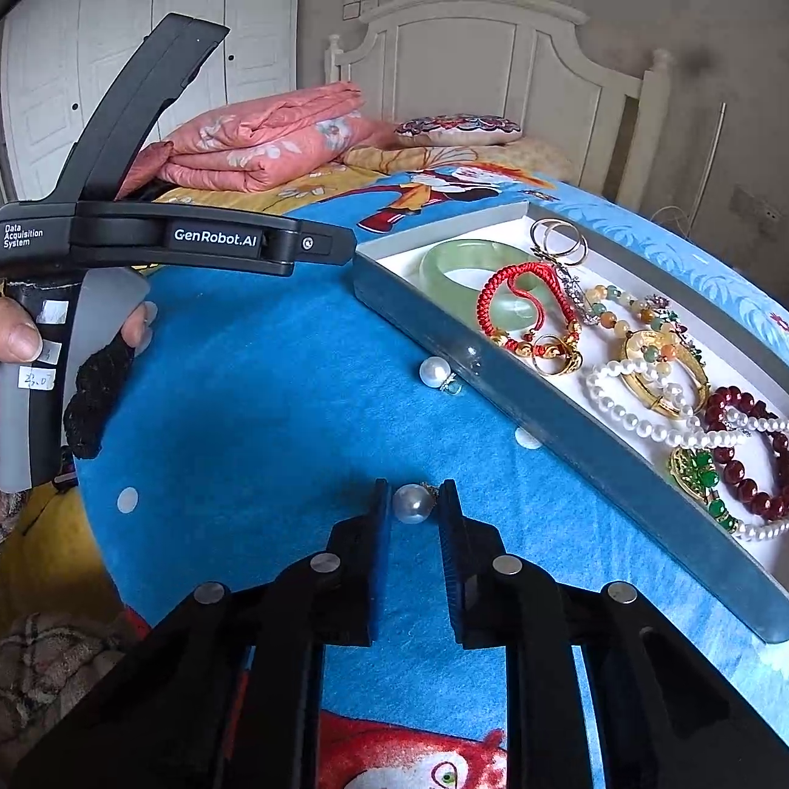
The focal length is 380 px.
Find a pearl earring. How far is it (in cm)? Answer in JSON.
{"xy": [412, 503], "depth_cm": 12.2}
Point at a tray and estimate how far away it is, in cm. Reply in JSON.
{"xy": [555, 418], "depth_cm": 13.4}
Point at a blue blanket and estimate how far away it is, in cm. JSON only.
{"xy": [263, 389], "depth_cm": 16.5}
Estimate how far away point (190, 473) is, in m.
0.134
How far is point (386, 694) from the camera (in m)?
0.087
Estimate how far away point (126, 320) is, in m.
0.136
